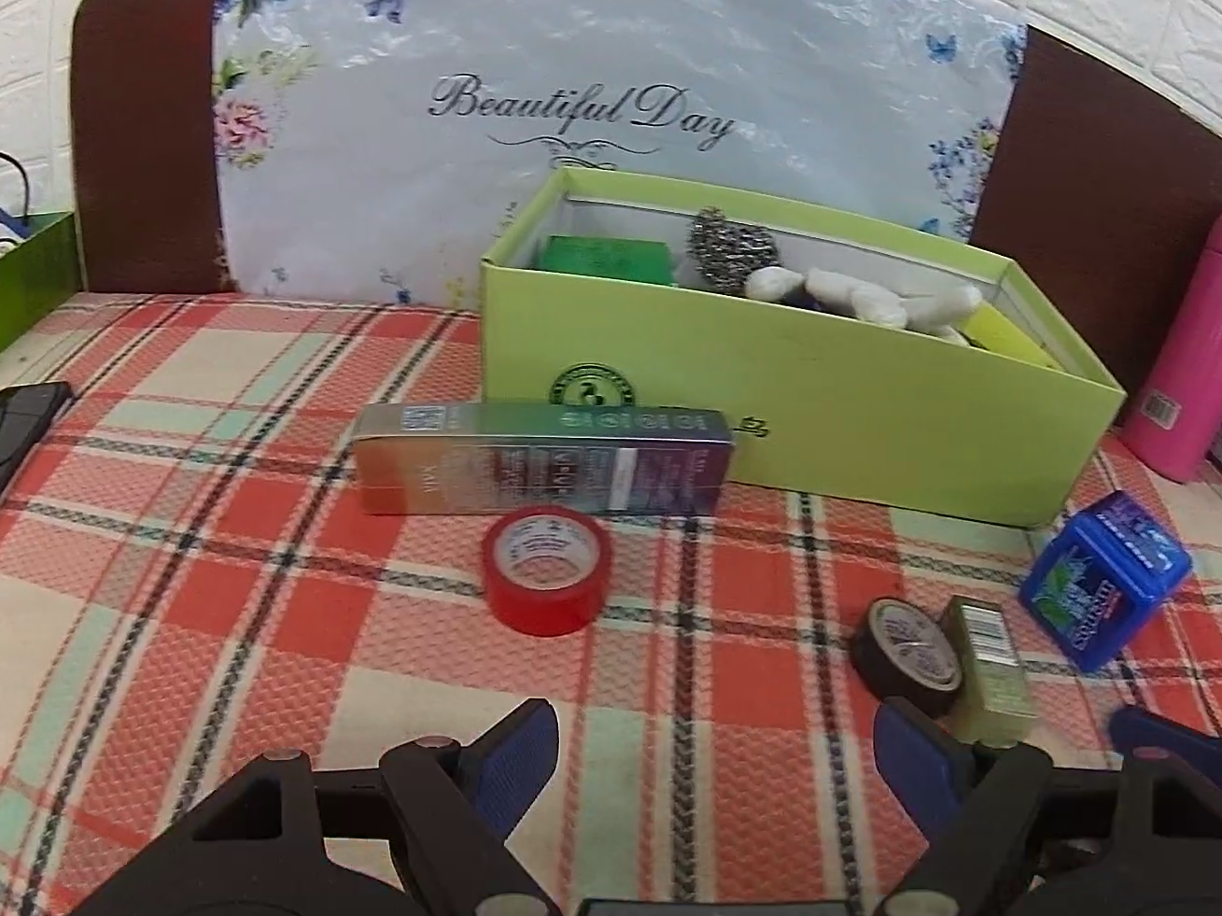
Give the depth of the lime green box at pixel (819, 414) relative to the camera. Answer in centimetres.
28.3 centimetres.
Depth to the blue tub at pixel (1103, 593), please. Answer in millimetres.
255 millimetres.
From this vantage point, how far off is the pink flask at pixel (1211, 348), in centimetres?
35.8 centimetres.
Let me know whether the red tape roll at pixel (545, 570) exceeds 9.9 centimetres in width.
No.
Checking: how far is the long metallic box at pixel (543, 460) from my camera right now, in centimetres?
25.5 centimetres.
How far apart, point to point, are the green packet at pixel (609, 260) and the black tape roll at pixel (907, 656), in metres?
0.217 metres.
